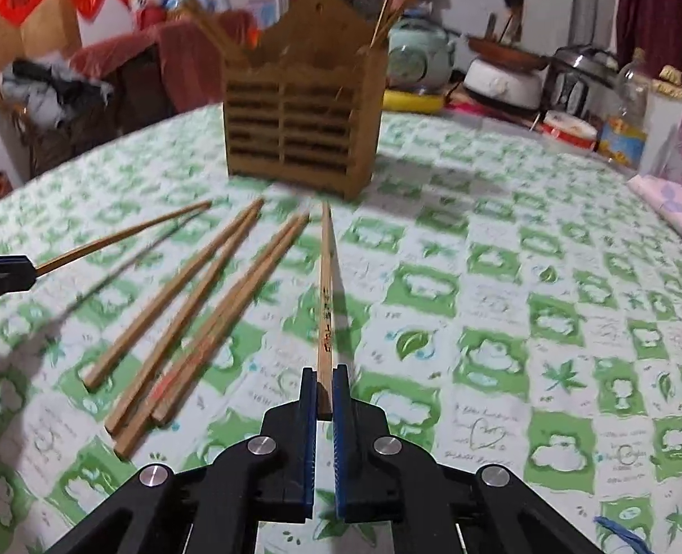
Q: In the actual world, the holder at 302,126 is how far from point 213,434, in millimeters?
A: roughly 257 mm
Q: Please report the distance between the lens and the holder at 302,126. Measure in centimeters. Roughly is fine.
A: Close to 29 cm.
